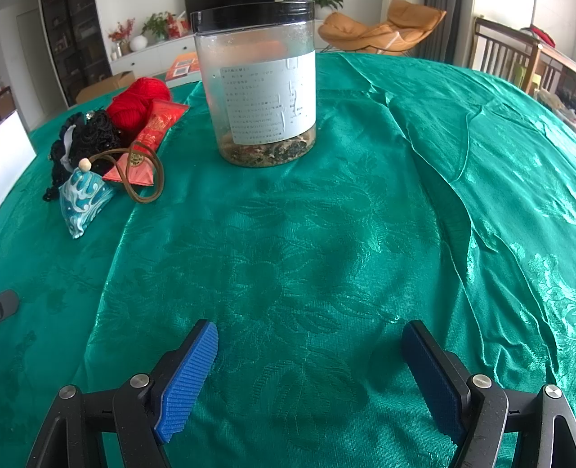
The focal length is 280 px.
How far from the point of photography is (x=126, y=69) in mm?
2180

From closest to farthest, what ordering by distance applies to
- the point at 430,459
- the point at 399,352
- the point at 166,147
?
1. the point at 430,459
2. the point at 399,352
3. the point at 166,147

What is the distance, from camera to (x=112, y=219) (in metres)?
0.18

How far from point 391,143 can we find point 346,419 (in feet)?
0.66

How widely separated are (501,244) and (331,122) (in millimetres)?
174

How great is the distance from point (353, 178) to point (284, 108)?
66mm

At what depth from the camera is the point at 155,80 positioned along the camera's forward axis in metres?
0.27

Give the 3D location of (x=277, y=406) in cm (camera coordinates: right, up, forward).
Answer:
(-0.5, -6.7, 9.4)

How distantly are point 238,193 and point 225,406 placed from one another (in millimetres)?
128

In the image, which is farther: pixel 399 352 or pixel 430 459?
pixel 399 352

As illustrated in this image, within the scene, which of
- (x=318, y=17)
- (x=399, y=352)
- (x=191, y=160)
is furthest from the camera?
(x=318, y=17)

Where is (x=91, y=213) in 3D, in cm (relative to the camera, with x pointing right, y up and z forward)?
(-14.9, 1.8, 17.2)

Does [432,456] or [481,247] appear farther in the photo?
[481,247]

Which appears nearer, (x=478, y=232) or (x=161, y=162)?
(x=478, y=232)

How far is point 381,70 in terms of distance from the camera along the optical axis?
1.206ft

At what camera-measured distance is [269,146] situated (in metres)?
0.19

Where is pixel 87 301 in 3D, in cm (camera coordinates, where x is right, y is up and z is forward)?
(-12.1, -3.8, 13.2)

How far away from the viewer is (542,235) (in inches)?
5.43

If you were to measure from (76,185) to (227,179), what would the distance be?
11.2cm

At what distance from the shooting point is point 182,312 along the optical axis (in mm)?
125

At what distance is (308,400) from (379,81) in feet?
1.25

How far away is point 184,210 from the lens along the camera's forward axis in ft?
0.57

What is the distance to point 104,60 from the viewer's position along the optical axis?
206.1 cm
